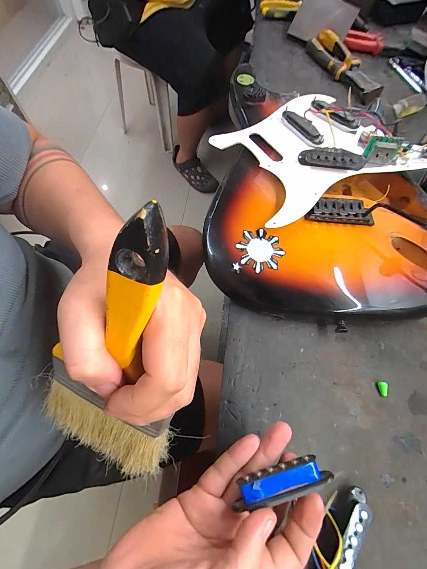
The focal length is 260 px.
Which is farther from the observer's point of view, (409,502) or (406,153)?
(406,153)

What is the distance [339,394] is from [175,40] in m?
1.179

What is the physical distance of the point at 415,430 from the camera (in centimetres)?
27.1

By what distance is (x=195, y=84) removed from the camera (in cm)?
90.3

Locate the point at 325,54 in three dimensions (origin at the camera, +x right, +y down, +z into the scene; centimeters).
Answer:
(23.8, -48.8, 55.4)

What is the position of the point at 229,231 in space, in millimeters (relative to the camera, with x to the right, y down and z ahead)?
(20, -64, 311)

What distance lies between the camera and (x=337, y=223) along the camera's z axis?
0.321 meters

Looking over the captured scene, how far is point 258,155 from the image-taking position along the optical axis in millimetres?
349

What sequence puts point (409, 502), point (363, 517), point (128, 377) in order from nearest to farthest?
point (128, 377) → point (363, 517) → point (409, 502)

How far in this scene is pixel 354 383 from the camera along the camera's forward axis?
287 mm

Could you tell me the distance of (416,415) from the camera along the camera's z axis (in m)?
0.277

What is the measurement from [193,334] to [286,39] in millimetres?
761

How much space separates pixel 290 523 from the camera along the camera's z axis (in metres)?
0.201

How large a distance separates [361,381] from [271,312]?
12.2 cm

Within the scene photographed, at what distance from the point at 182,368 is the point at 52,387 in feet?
0.448

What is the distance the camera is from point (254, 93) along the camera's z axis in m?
0.409

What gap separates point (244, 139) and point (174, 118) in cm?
105.9

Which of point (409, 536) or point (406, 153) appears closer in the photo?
point (409, 536)

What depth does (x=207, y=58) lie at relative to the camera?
0.875 metres

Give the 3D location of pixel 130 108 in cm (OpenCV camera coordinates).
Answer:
(-46.7, -98.7, 146.3)

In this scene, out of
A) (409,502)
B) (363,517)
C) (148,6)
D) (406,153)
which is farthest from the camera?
(148,6)

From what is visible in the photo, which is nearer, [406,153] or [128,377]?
[128,377]

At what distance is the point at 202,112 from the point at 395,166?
99.5cm
